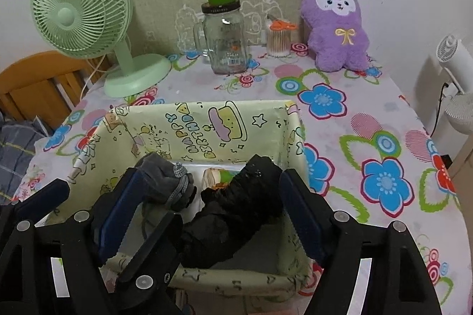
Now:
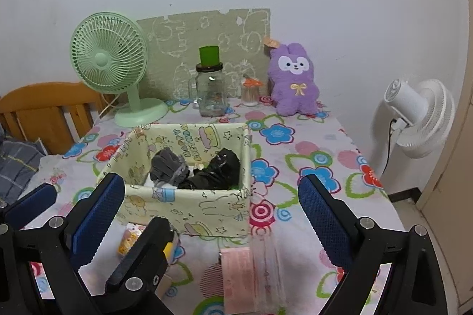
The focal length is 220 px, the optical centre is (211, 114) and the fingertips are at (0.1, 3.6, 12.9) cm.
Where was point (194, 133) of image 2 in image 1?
[201, 119]
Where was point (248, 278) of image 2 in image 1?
out of view
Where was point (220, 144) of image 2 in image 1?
[246, 135]
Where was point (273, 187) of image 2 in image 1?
[328, 199]
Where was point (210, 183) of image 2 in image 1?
[230, 232]
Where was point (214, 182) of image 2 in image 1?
[237, 228]
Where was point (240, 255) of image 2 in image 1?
out of view
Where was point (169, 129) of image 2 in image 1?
[158, 113]
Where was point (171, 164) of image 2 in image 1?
[162, 186]
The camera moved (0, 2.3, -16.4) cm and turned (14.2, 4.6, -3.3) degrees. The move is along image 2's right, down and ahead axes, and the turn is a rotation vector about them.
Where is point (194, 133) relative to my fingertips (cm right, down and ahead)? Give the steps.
In image 1: (201, 119)
Lens distortion: small
Without the rotation = (201, 119) rotated by (-14.2, -4.6, 3.3) degrees = (180, 174)
Parallax in y = 174 - 133 = 41 px
Pixels from centre = 174 - 114 = 60 px
Depth = (focal length * move down - pixels from centre * move ahead) / parallax = (220 * 2.3 - 60 * (-16.4)) / 41 = (506 - (-984)) / 41 = 1490 / 41 = 36.3 cm
Right of the camera = (x - centre x) * depth / focal length = (194 - 211) * 36.3 / 220 = -2.8 cm
Down from the camera = (y - centre y) * depth / focal length = (133 - 114) * 36.3 / 220 = 3.1 cm
Offset = (right, down, depth) - fingertips = (-2.8, 3.1, 36.3) - (0.1, 3.6, 12.9) = (-2.9, -0.5, 23.4) cm
Between the fingers? no
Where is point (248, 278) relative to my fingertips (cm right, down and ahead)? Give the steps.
In image 1: out of view, so can't triangulate
Depth by eye ~ 20.3 cm
Right of the camera ~ 4.4 cm
Down from the camera ~ 19.3 cm
Offset = (right, down, depth) - fingertips = (4.4, 19.3, 20.3) - (0.1, 3.6, 12.9) = (4.3, 15.7, 7.4) cm
Between the fingers? no
